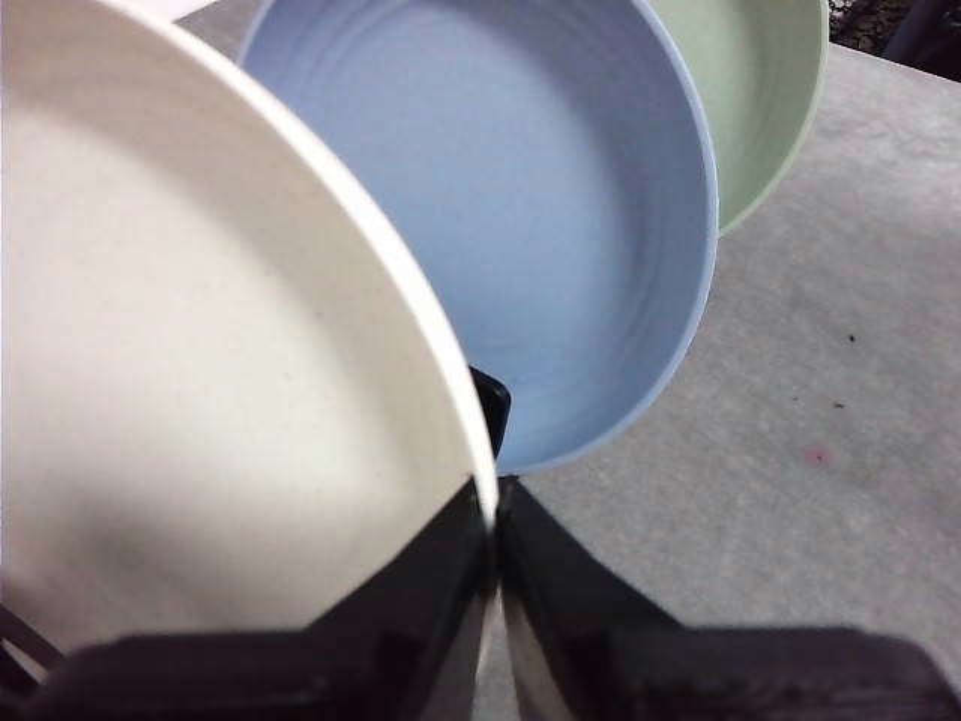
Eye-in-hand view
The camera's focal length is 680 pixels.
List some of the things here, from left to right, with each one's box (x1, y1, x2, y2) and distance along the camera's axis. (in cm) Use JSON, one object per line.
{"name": "blue bowl", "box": [242, 0, 718, 473], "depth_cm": 24.0}
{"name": "green bowl", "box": [650, 0, 829, 234], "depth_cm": 32.0}

